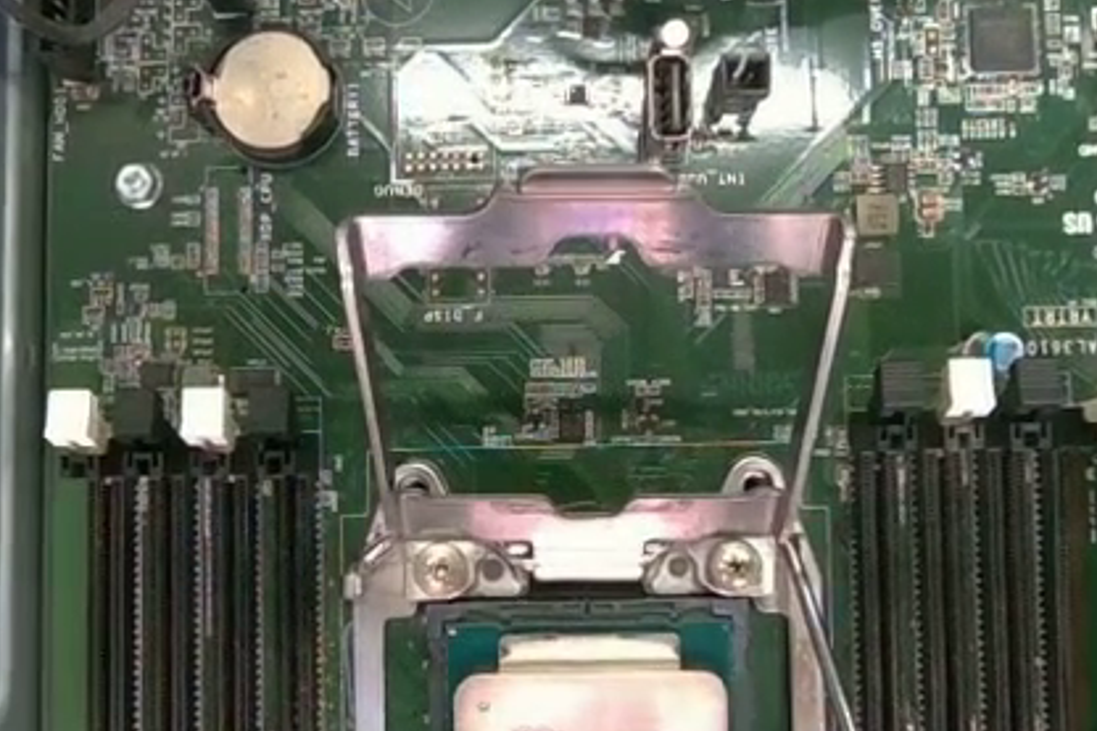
The chip near x=1003, y=38: how wide? In metres, please.
Answer: Approximately 0.012 metres.
Please estimate how far the motherboard near x=1090, y=481 lies from the chip near x=1003, y=38. In metres, please.
Answer: Straight line: 0.075 metres.
